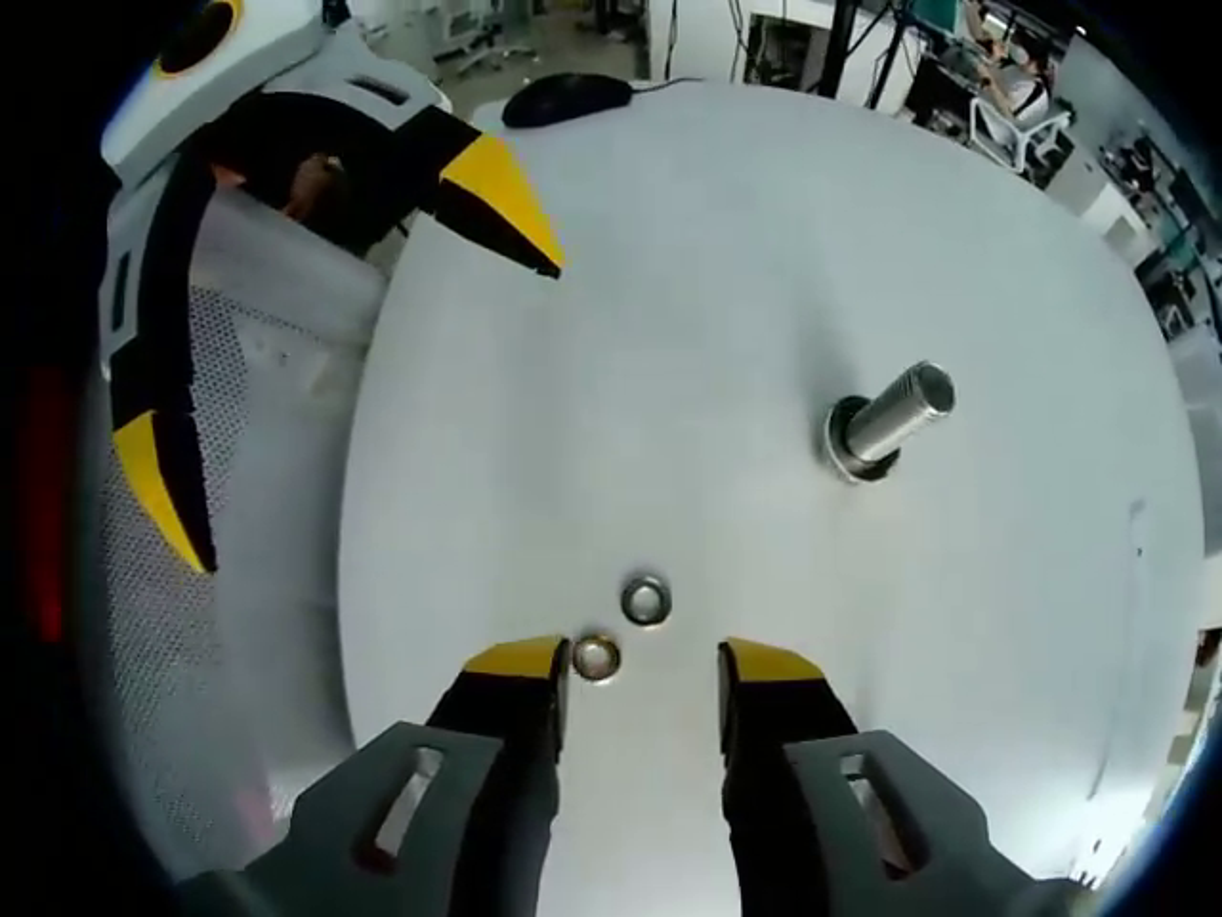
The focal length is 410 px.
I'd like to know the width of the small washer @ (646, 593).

1.9 centimeters.

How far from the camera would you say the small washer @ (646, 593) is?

14.7 centimeters.

